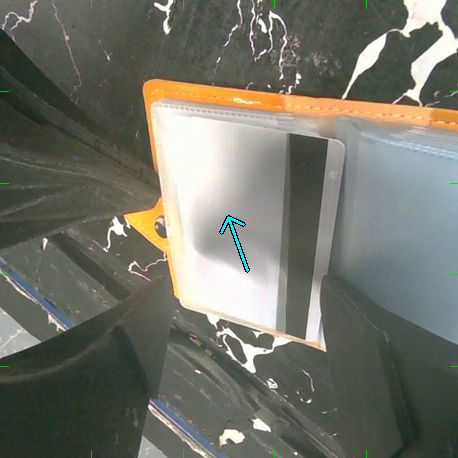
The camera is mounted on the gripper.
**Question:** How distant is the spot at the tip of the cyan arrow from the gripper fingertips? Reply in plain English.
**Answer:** Estimated at 1 inch.

